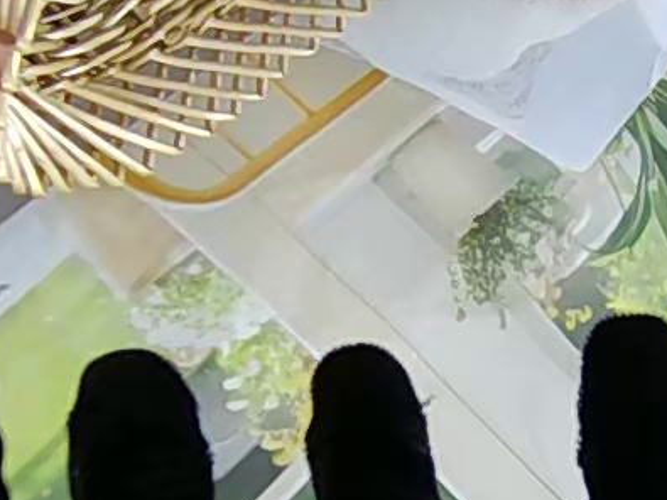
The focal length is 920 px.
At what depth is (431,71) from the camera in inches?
24.54

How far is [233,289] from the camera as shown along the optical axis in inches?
21.84

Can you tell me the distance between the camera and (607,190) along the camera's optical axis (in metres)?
0.642

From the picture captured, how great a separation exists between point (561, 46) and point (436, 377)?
0.876 ft

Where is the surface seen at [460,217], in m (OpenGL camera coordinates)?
(0.084, 0.021, -0.596)

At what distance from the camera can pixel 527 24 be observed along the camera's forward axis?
2.165ft

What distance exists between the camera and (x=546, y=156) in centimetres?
62.3

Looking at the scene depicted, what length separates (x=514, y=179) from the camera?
2.027ft

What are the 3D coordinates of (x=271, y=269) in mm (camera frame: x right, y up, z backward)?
(-36, -12, -562)

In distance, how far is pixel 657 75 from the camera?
680 millimetres

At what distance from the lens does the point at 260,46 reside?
40.0 cm

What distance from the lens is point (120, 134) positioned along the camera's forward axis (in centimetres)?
35.4

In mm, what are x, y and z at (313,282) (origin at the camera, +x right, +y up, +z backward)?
(-11, -21, -564)
